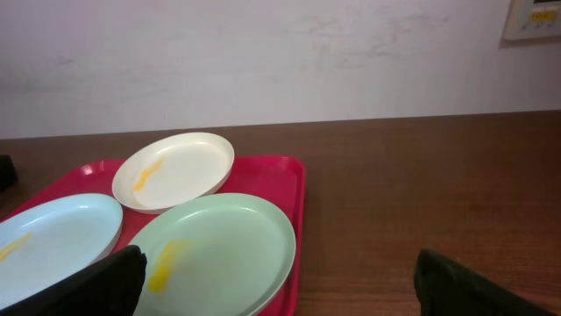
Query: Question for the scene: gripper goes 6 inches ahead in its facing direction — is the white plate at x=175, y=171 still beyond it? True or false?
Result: True
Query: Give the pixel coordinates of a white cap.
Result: The camera can't see the white cap from here.
